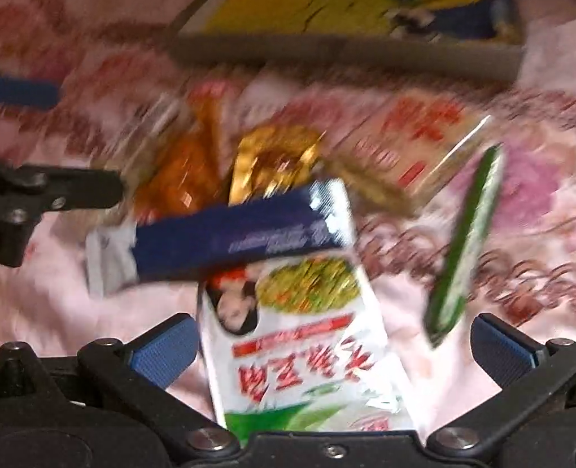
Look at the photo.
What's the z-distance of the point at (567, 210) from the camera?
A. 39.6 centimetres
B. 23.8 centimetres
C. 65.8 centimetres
B.
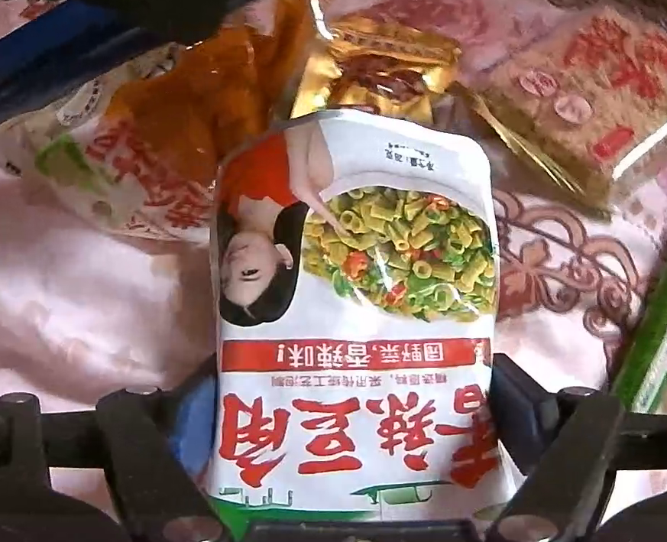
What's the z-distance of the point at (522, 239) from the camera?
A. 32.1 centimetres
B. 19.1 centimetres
B.
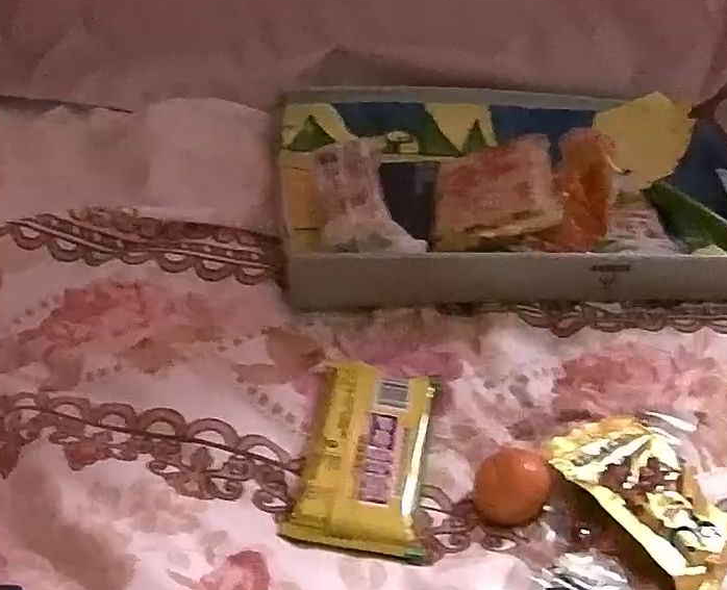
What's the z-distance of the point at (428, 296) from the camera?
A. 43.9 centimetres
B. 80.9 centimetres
A.
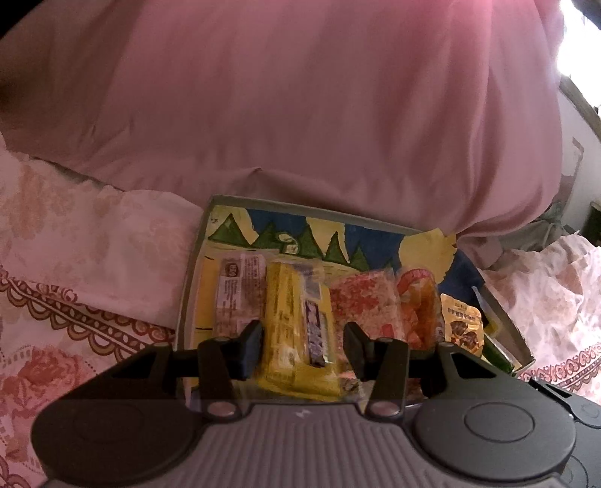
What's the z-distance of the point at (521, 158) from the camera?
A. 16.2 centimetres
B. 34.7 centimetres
B.
